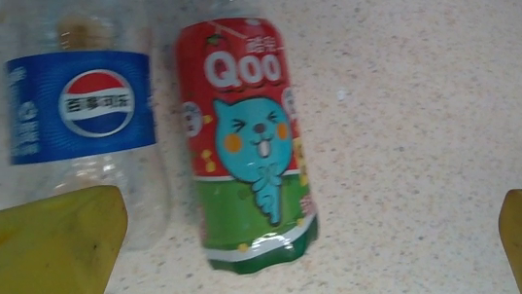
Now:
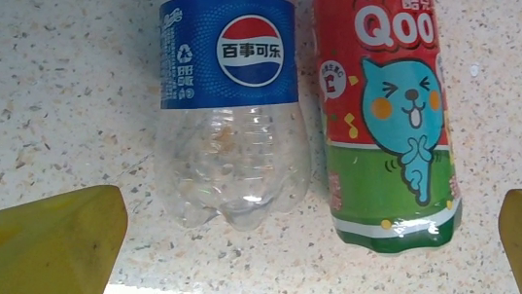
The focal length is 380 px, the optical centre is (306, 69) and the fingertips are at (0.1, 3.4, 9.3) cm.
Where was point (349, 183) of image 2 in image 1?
[212, 213]
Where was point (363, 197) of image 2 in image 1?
[225, 225]
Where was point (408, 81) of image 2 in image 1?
[256, 116]
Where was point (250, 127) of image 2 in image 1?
[104, 173]
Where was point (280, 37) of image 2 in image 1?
[130, 87]
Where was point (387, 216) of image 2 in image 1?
[244, 240]
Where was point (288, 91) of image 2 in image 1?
[140, 135]
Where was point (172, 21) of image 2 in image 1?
[16, 79]
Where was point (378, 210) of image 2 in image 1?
[237, 236]
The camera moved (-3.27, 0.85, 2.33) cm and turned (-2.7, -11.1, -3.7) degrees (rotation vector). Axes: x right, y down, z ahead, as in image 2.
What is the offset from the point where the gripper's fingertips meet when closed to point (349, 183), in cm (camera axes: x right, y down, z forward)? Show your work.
Match in image 1: (212, 213)
Lens distortion: small
With the camera's turn undone = (212, 213) rotated by (2.7, 11.1, 3.7) degrees = (280, 185)
Shift in x = 280 - 349 = -69 px
Pixels from centre = 280 - 306 = -26 px
Depth = (focal length × move right - pixels from centre × move ahead) / shift = (380 × (-3.27) - (-26) × 2.33) / (-69) = (-1242.6 - (-60.58)) / (-69) = -1182.02 / (-69) = 17.1 cm
Right of the camera = (x - centre x) × depth / focal length = (349 - 306) × 17.1 / 380 = 1.9 cm
Down from the camera = (y - centre y) × depth / focal length = (183 - 69) × 17.1 / 380 = 5.1 cm
Offset = (right, down, depth) - fingertips = (1.9, 5.1, 17.1) - (0.1, 3.4, 9.3) = (1.8, 1.7, 7.8) cm
Would closing now pinch that exact spot? no
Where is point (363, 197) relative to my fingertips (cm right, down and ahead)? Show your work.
Match in image 1: (225, 225)
Lens distortion: small
With the camera's turn undone = (225, 225) rotated by (2.7, 11.1, 3.7) degrees = (292, 198)
Shift in x = 292 - 363 = -71 px
Pixels from centre = 292 - 306 = -14 px
Depth = (focal length × move right - pixels from centre × move ahead) / shift = (380 × (-3.27) - (-14) × 2.33) / (-71) = (-1242.6 - (-32.62)) / (-71) = -1209.98 / (-71) = 17.0 cm
Right of the camera = (x - centre x) × depth / focal length = (363 - 306) × 17.0 / 380 = 2.5 cm
Down from the camera = (y - centre y) × depth / focal length = (197 - 69) × 17.0 / 380 = 5.7 cm
Offset = (right, down, depth) - fingertips = (2.5, 5.7, 17.0) - (0.1, 3.4, 9.3) = (2.4, 2.3, 7.7) cm
Would closing now pinch that exact spot? no
